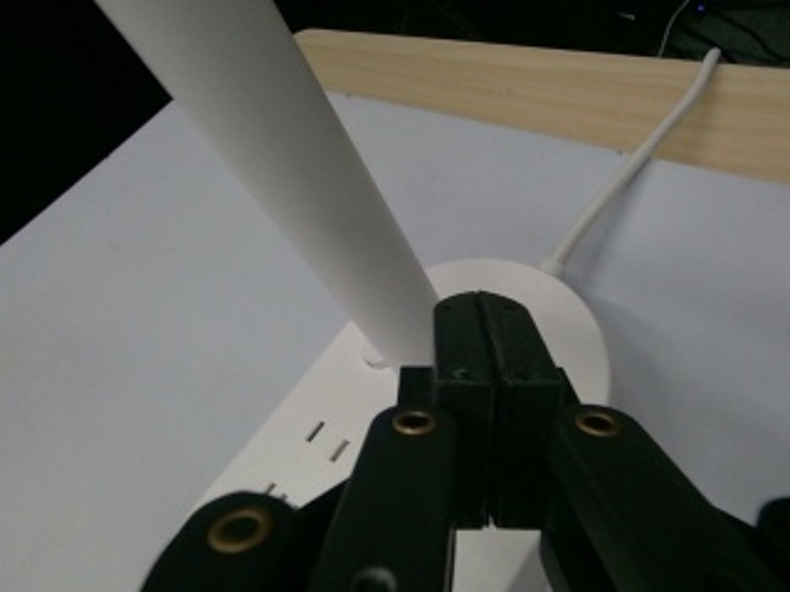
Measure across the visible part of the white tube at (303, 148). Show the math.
Actual size ≈ 2.1 cm
Endpoints: (250, 191), (339, 120)
Size in the image = √((339 - 250)² + (191 - 120)²) = 114 px
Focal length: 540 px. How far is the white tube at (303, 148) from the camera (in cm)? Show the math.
Depth = focal length · actual size / size in the image = 540 · 2.1 / 114 = 9.9 cm
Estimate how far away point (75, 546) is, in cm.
22.3
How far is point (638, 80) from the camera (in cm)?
29.2
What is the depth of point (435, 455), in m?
0.065
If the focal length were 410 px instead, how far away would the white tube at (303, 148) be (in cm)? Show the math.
Depth = focal length · actual size / size in the image = 410 · 2.1 / 114 = 7.6 cm
